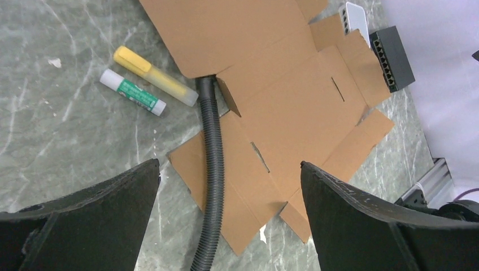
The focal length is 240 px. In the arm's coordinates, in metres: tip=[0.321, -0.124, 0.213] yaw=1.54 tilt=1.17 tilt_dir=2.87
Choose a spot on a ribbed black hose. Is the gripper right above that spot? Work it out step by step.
Ribbed black hose: at (205, 253)
Where the gripper would land: (160, 178)
Error right in the image: about 0.056 m
Error up in the image: about -0.092 m
Image right, in the arm's axes = (cos(yaw), sin(yaw)) = (cos(1.54), sin(1.54)) = (0.031, 1.000)
Image up, in the arm's axes = (-sin(yaw), cos(yaw)) = (-1.000, 0.031)
Move = error right * image right + error up * image up = 0.056 * (0.031, 1.000) + (-0.092) * (-1.000, 0.031) = (0.094, 0.053) m
New position = tip + move = (0.321, -0.124) + (0.094, 0.053) = (0.415, -0.071) m
Length of the move = sqrt(0.094^2 + 0.053^2) = 0.108 m
Lined up (within 0.02 m)? 0.108 >= 0.02, so no
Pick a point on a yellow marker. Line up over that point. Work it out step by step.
Yellow marker: at (127, 58)
Where the gripper would land: (160, 178)
Error right in the image: about -0.058 m
Error up in the image: about 0.145 m
Image right, in the arm's axes = (cos(yaw), sin(yaw)) = (cos(1.54), sin(1.54)) = (0.031, 1.000)
Image up, in the arm's axes = (-sin(yaw), cos(yaw)) = (-1.000, 0.031)
Move = error right * image right + error up * image up = -0.058 * (0.031, 1.000) + 0.145 * (-1.000, 0.031) = (-0.147, -0.054) m
New position = tip + move = (0.321, -0.124) + (-0.147, -0.054) = (0.174, -0.178) m
Length of the move = sqrt((-0.147)^2 + (-0.054)^2) = 0.157 m
Lined up to begin with (within 0.02 m)? 0.157 >= 0.02, so no
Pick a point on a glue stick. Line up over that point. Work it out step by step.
Glue stick: at (112, 79)
Where the gripper would land: (160, 178)
Error right in the image: about -0.072 m
Error up in the image: about 0.114 m
Image right, in the arm's axes = (cos(yaw), sin(yaw)) = (cos(1.54), sin(1.54)) = (0.031, 1.000)
Image up, in the arm's axes = (-sin(yaw), cos(yaw)) = (-1.000, 0.031)
Move = error right * image right + error up * image up = -0.072 * (0.031, 1.000) + 0.114 * (-1.000, 0.031) = (-0.116, -0.068) m
New position = tip + move = (0.321, -0.124) + (-0.116, -0.068) = (0.205, -0.192) m
Length of the move = sqrt((-0.116)^2 + (-0.068)^2) = 0.134 m
Lined up to begin with (within 0.02 m)? 0.134 >= 0.02, so no
